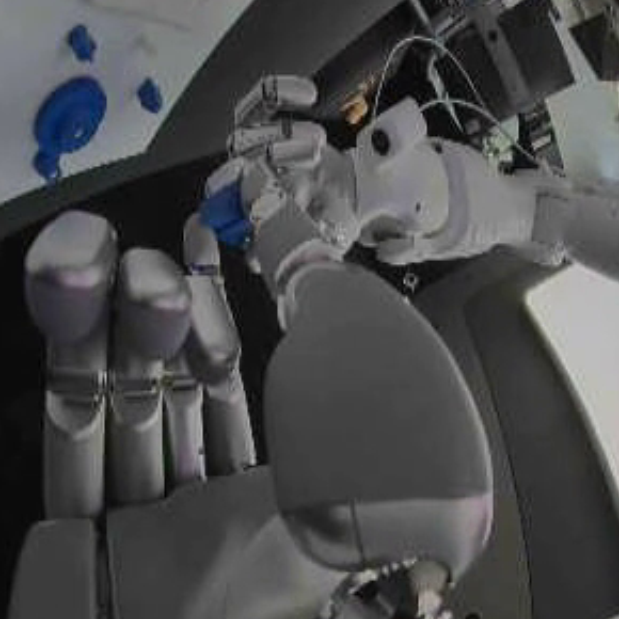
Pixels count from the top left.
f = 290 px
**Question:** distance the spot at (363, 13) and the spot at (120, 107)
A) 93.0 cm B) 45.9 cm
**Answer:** B)

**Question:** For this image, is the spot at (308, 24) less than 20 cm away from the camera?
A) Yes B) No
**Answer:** B)

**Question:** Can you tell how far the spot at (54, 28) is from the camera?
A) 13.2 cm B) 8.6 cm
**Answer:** B)

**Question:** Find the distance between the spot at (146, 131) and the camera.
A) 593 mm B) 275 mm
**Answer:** B)

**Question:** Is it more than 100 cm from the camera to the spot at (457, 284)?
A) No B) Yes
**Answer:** B)

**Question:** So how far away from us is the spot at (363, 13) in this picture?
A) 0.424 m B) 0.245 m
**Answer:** A)

